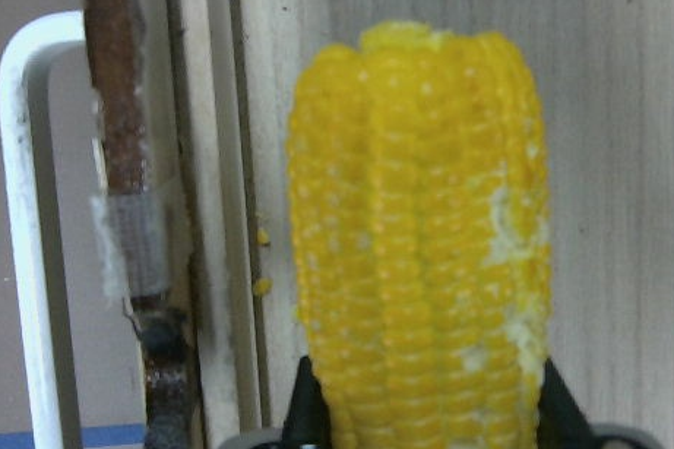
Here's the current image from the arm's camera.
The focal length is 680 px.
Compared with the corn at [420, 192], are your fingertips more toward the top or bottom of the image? Bottom
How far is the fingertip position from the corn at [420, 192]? About 6 cm
